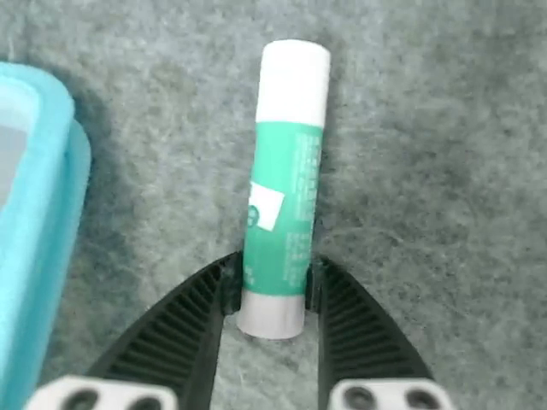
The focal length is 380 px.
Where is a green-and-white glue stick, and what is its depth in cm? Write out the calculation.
Pixel: (282, 189)
Edges: (269, 338), (298, 40)
Apparent span = √((298 - 269)² + (338 - 40)²) = 299 px
Actual span ≈ 8.4 cm
Distance from the camera = focal length · actual span / apparent span = 380 · 8.4 / 299 = 10.7 cm
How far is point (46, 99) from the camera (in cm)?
11.7
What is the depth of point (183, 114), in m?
0.128
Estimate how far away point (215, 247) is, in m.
0.128
